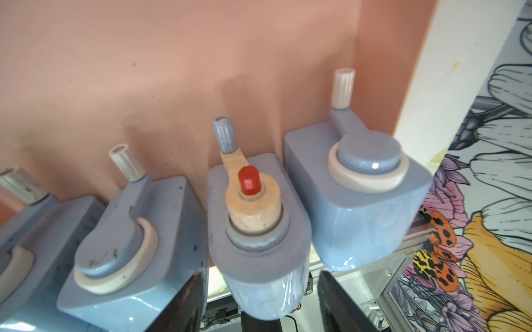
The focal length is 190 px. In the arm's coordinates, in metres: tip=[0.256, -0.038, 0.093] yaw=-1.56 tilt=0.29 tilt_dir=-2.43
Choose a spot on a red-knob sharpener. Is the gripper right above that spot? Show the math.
Red-knob sharpener: at (259, 224)
Spot straight below the gripper: (244, 173)
Error right in the image ≈ 0.000 m
Error up in the image ≈ 0.034 m, ignoring height (the point only appears below the landing spot because of the viewpoint)
Image right, in the arm's axes = (cos(yaw), sin(yaw)) = (cos(-1.56), sin(-1.56)) = (0.011, -1.000)
Image up, in the arm's axes = (-sin(yaw), cos(yaw)) = (1.000, 0.011)
Move = error right · image right + error up · image up = 0.000 · (0.011, -1.000) + 0.034 · (1.000, 0.011) = (0.034, 0.000) m
Goal = tip + move = (0.256, -0.038) + (0.034, 0.000) = (0.290, -0.038) m
Length of the move = √(0.034² + 0.000²) = 0.034 m
Lined up (within 0.02 m)? 0.034 ≥ 0.02, so no
